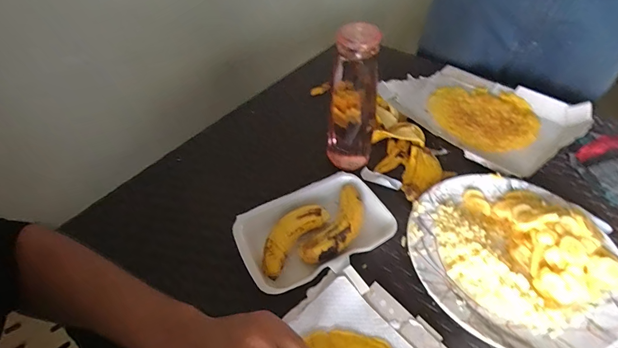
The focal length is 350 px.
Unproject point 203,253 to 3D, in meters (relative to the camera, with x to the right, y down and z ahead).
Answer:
(-0.203, 0.152, 0.674)

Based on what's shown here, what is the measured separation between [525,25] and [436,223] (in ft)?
1.480

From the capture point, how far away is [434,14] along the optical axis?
0.699 meters

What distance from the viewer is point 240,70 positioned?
3.264 ft

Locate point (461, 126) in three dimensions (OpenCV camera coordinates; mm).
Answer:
(242, -76, 563)

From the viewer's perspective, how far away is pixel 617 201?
0.459 meters

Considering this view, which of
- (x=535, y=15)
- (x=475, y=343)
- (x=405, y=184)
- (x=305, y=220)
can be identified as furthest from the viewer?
(x=535, y=15)

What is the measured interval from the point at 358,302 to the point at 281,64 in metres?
0.865

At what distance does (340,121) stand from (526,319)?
29.8cm

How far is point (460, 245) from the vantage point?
39.8 cm

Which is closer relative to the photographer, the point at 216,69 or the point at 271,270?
the point at 271,270

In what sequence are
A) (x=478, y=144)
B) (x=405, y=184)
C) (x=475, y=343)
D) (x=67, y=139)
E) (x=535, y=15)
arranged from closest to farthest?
(x=475, y=343) < (x=405, y=184) < (x=478, y=144) < (x=535, y=15) < (x=67, y=139)

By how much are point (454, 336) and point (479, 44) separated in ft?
1.846

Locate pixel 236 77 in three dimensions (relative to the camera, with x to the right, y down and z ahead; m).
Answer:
(-0.212, -0.281, 1.015)

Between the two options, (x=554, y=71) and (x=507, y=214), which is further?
(x=554, y=71)

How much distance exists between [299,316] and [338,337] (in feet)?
0.141

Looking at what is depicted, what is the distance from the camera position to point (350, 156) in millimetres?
511

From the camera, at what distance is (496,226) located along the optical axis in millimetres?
427

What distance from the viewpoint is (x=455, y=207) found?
0.436 m

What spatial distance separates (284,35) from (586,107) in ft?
2.453

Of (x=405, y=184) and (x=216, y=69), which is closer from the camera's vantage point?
(x=405, y=184)

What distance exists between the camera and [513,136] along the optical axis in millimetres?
546

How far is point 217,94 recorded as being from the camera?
3.481 feet
